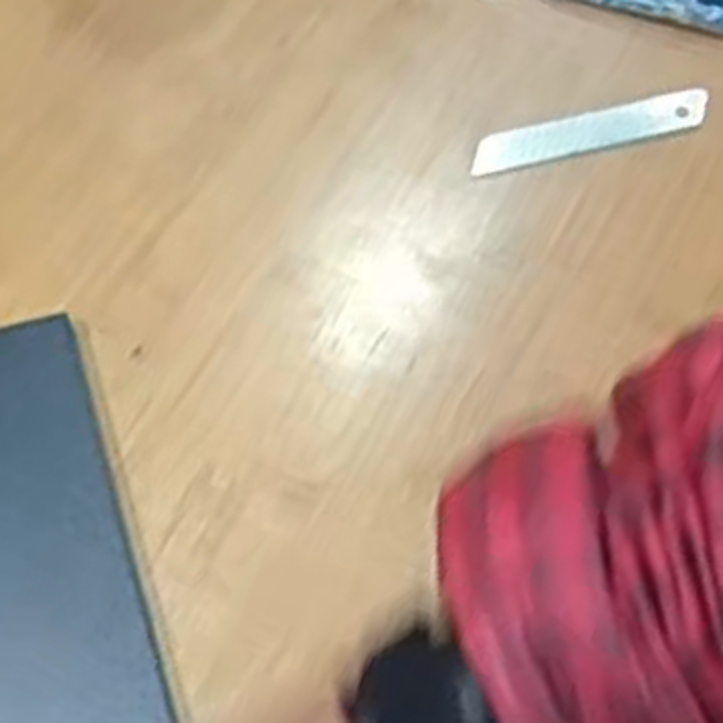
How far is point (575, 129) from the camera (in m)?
0.583
